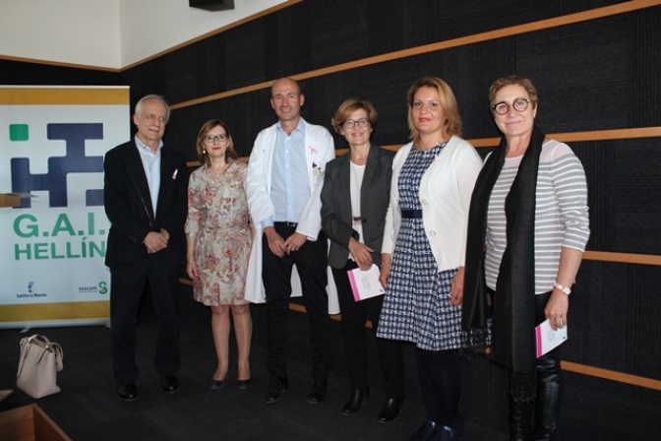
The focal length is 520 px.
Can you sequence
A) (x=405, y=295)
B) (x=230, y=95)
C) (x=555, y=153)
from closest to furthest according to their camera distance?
(x=555, y=153), (x=405, y=295), (x=230, y=95)

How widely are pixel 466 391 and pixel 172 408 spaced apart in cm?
157

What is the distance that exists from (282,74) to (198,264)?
145 cm

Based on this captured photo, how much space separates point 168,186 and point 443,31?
1734mm

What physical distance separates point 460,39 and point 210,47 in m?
2.32

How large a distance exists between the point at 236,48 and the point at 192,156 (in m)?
1.03

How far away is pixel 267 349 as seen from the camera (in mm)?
3789

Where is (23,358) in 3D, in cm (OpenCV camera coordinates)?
(-181, 81, 305)

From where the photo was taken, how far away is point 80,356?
3.70 meters

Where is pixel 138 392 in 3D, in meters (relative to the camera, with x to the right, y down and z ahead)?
(-1.11, 0.99, 3.00)

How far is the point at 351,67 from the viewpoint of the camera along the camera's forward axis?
122 inches

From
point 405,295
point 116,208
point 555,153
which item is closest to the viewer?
point 555,153

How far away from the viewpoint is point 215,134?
9.68ft

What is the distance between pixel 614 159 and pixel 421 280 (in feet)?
3.03

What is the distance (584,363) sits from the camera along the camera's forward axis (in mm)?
2238

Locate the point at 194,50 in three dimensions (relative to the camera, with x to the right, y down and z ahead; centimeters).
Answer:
(-114, -142, 434)

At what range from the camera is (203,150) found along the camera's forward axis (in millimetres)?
3066

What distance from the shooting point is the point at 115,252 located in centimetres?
290

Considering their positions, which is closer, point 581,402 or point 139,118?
point 581,402

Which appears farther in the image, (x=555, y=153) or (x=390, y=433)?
(x=390, y=433)

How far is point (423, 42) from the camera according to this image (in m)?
2.73

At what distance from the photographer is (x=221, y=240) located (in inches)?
117
